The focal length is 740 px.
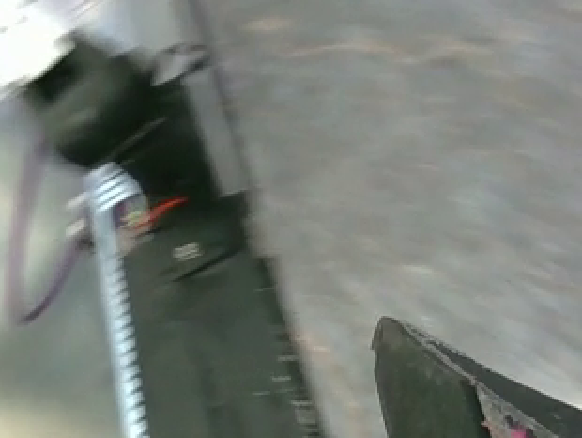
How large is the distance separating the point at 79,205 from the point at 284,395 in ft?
0.925

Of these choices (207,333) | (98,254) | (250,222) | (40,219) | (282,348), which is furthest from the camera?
(40,219)

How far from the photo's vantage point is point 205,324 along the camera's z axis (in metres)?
0.503

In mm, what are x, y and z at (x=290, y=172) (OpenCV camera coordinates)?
(-2, -34, 540)

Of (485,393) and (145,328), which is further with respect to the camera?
(145,328)

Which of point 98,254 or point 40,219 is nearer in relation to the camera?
point 98,254

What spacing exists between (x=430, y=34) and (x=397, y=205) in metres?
0.137

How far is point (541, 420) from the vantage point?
0.328 feet

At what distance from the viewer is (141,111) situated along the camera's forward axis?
1.576 feet

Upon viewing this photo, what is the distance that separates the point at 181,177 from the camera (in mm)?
548

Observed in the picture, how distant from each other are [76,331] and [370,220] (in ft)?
0.817

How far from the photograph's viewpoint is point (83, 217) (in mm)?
622

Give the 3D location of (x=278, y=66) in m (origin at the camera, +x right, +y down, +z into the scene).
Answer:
(-0.011, -0.122, 0.600)

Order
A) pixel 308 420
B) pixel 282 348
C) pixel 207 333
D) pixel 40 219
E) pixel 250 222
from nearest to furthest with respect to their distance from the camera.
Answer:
pixel 308 420, pixel 282 348, pixel 207 333, pixel 250 222, pixel 40 219

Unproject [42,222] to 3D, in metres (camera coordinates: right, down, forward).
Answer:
(-0.228, 0.003, 0.650)

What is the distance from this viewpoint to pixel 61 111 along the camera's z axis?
46.1 cm

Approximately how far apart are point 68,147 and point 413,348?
1.251 feet

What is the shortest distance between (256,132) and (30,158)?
10.45 inches

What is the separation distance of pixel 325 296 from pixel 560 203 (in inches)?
5.71

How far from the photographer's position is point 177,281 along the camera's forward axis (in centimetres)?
53.3

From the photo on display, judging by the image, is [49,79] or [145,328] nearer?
[49,79]

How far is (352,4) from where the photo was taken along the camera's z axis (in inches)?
23.37

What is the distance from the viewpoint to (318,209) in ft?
1.680
